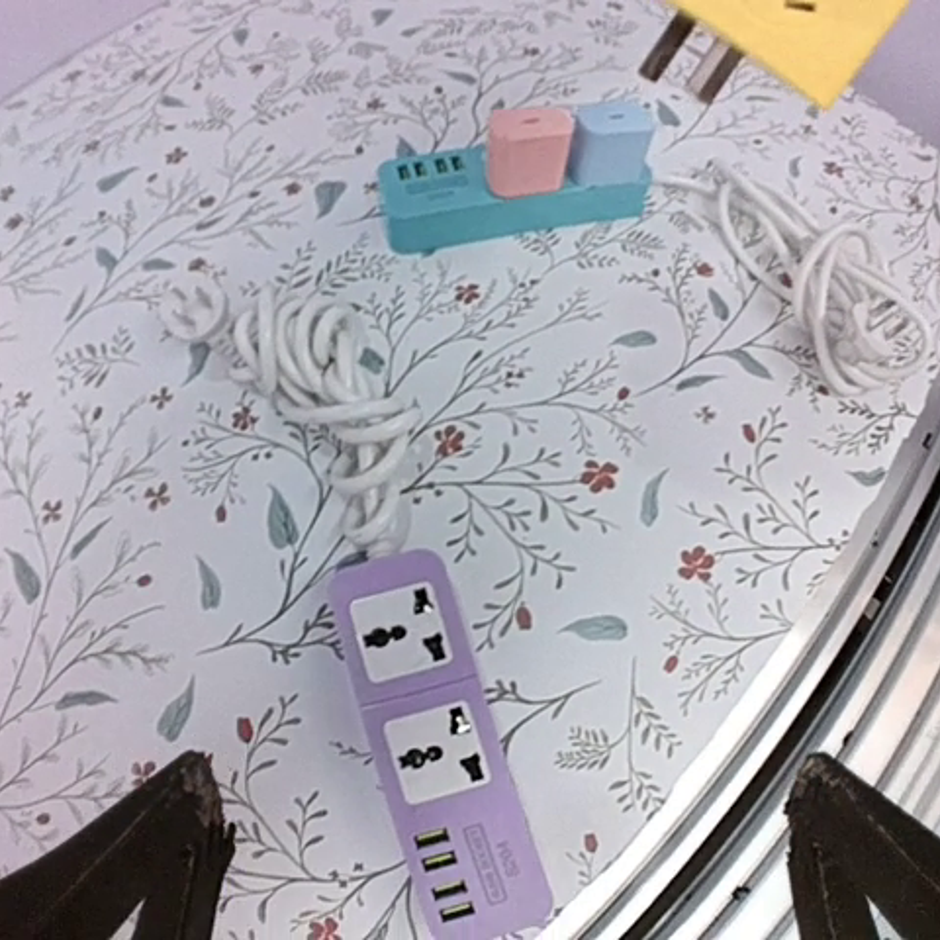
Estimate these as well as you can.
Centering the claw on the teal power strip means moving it four centimetres to the left and seven centimetres up.
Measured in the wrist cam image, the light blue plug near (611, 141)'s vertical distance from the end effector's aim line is ten centimetres up.
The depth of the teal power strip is thirty-four centimetres.
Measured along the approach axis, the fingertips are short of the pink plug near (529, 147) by twenty-nine centimetres.
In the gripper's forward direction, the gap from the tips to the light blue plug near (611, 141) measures thirty-one centimetres.
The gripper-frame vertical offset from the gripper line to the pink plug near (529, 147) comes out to ten centimetres up.
